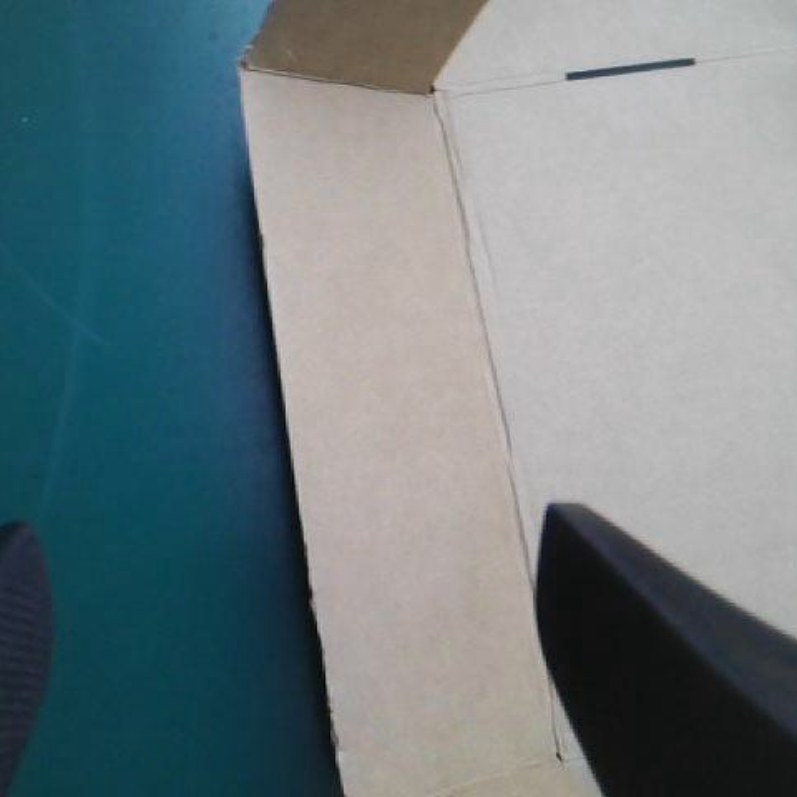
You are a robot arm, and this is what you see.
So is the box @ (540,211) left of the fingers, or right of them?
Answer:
right
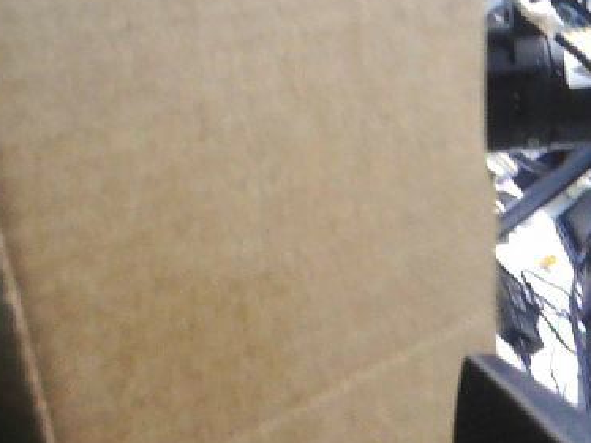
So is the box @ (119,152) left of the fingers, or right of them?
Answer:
left
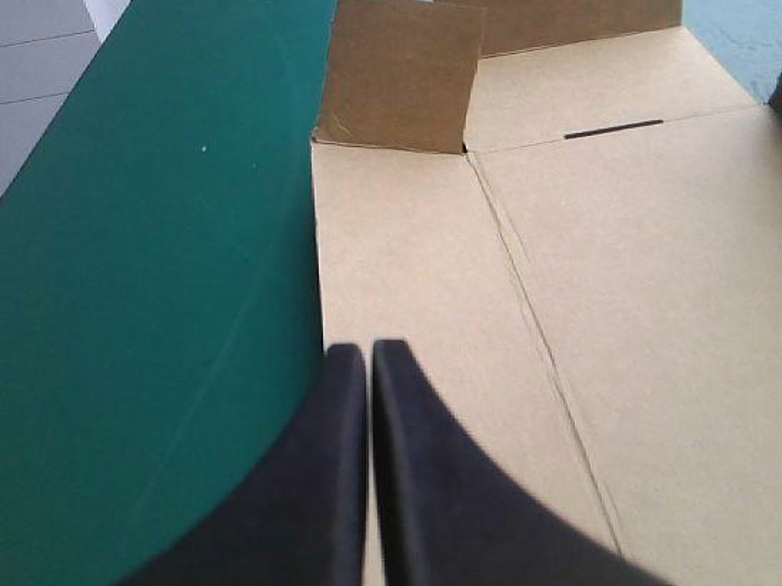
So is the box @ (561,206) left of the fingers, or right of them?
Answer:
right
